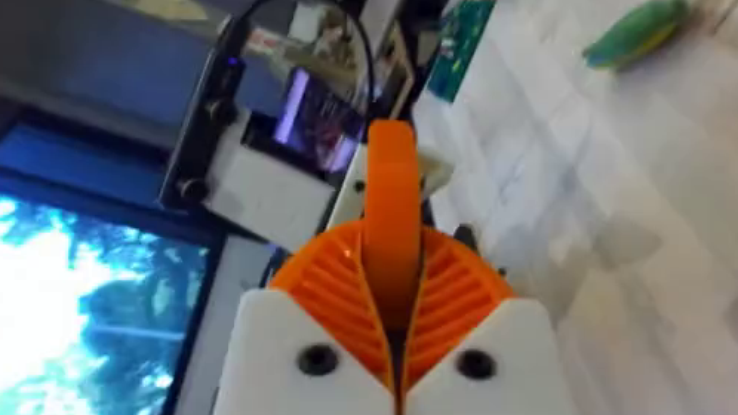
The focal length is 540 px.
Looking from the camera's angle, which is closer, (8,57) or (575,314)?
(575,314)

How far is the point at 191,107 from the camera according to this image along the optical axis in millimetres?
394

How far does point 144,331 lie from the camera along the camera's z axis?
2.901 meters

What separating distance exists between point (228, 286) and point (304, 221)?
96.67 inches

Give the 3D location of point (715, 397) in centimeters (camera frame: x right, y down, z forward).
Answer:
(17.8, 9.8, 27.0)

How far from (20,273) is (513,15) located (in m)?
3.000

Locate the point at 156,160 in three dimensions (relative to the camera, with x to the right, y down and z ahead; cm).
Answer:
(-145.8, -32.0, 378.3)

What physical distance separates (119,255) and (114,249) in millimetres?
48

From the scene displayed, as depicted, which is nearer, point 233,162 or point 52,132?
point 233,162

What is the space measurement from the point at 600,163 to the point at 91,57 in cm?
374.0

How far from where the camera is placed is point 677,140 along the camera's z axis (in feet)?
1.156

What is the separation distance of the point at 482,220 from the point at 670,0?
290mm

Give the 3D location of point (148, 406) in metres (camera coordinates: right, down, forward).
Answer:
(-1.078, 0.981, 2.677)

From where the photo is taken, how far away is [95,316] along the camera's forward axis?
112.75 inches

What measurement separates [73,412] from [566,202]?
275.8cm

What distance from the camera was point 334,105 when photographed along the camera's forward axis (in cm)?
117.1

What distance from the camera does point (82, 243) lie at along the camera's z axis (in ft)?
10.226

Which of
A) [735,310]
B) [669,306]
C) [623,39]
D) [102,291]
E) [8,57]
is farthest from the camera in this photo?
[8,57]

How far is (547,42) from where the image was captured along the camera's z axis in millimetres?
582

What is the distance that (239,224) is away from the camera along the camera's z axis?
0.414 metres

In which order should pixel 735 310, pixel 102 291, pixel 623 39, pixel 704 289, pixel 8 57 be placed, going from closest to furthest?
pixel 735 310 → pixel 704 289 → pixel 623 39 → pixel 102 291 → pixel 8 57

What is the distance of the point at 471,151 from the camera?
689mm

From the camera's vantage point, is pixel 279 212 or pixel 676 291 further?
pixel 279 212
